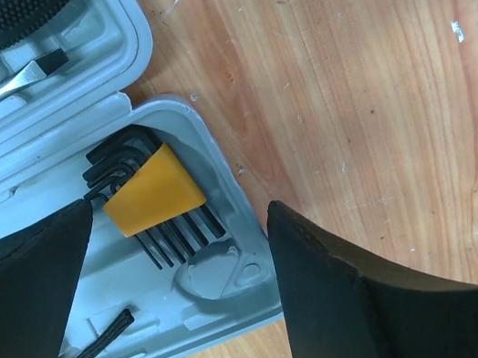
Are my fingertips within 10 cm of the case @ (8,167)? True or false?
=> true
